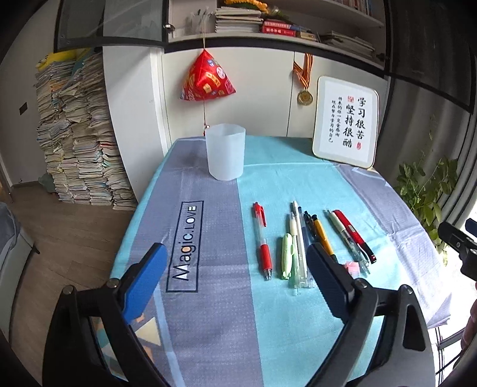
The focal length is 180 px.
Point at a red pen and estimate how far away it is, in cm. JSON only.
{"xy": [265, 260], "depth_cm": 21.4}
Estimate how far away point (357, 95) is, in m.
0.37
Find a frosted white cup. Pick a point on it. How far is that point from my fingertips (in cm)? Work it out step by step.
Where the fingertips would meet: at (239, 242), depth ≈ 13.1 cm
Frosted white cup: at (224, 139), depth ≈ 30.0 cm
Ahead = object depth - fingertip depth = 30.0 - 13.1 = 16.9 cm
Right of the fingertips ≈ -2.6 cm
Down from the fingertips ≈ -12.8 cm
Straight-line distance = sqrt(ahead^2 + right^2 + down^2) = sqrt(16.9^2 + (-2.6)^2 + (-12.8)^2) = 21.4 cm
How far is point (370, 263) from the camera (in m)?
0.20
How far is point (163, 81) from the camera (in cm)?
58.1
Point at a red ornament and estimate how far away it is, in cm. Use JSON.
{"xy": [206, 82], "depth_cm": 48.0}
